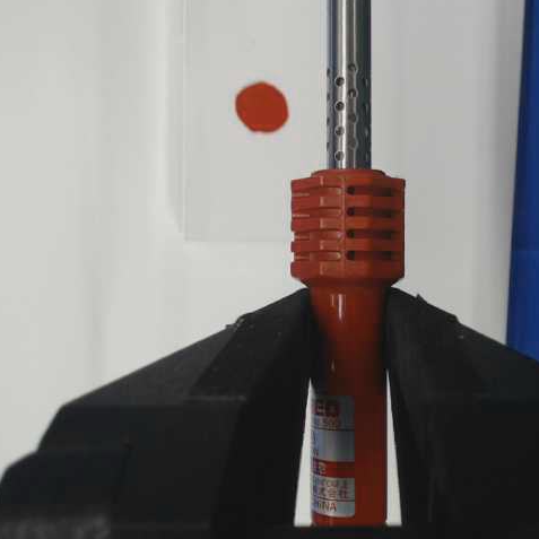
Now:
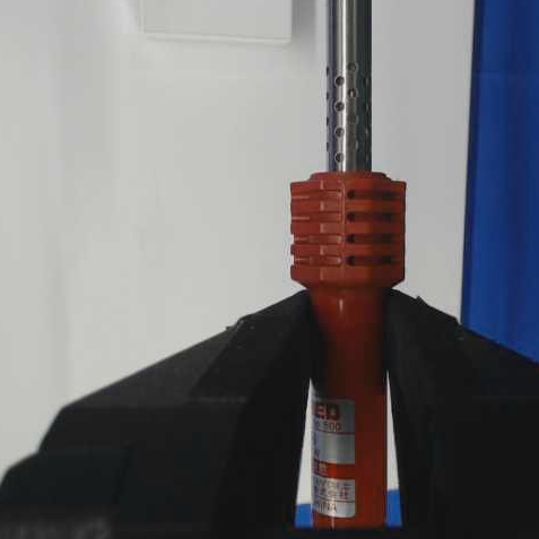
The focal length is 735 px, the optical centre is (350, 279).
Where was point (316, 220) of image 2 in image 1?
moved
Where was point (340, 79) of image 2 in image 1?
moved
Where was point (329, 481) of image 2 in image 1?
moved
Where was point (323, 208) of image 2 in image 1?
moved
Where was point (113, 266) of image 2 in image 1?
hidden
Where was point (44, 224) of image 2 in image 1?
hidden
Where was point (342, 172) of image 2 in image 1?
moved
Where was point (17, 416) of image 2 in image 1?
out of view
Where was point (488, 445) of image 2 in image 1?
on the gripper
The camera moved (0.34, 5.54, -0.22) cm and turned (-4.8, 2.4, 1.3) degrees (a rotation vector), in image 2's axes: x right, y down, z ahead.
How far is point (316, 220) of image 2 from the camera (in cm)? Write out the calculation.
Match in image 1: it moved, so can't triangulate
Depth by eye ≈ 15.0 cm
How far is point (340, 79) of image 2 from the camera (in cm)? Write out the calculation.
Match in image 1: it moved, so can't triangulate
Depth by eye ≈ 15.3 cm
